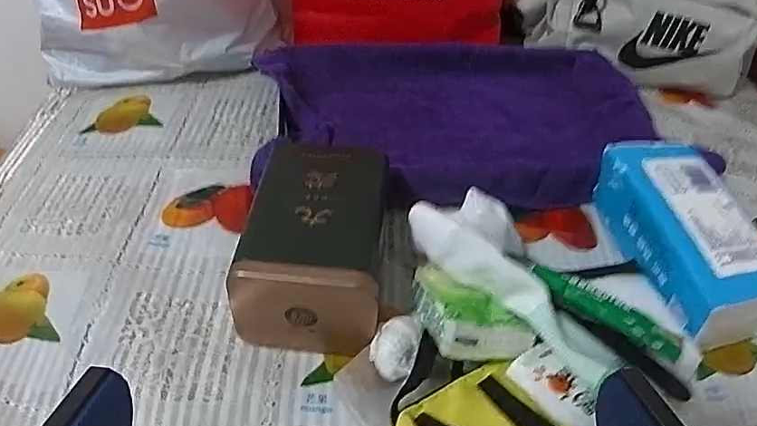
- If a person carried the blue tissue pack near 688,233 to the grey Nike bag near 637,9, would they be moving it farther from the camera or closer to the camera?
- Farther.
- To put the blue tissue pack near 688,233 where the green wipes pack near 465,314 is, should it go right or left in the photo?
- Left.
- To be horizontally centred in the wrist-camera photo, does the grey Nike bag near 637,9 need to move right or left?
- Left.
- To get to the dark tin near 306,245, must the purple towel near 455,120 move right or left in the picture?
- Left.
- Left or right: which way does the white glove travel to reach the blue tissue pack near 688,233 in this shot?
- Right.
